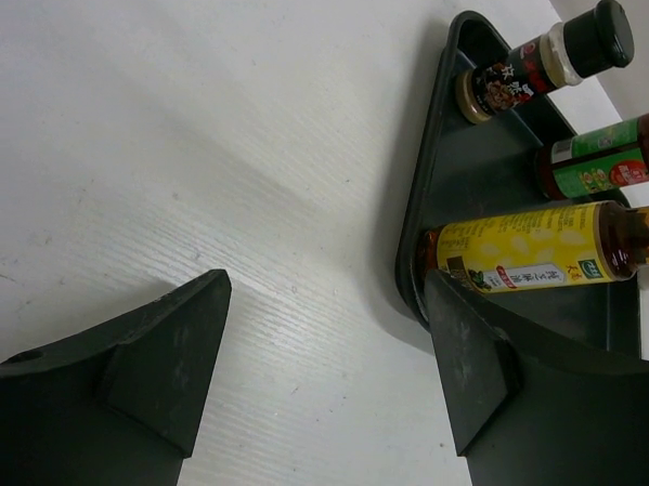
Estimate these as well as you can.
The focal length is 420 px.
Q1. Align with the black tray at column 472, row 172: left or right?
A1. Right, judging by the image.

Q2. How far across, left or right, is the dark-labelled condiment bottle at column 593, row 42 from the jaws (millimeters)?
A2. Approximately 152mm to the right.

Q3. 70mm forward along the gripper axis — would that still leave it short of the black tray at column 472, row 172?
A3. yes

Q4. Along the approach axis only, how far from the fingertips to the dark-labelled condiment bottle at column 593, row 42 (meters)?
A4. The dark-labelled condiment bottle at column 593, row 42: 0.16m.

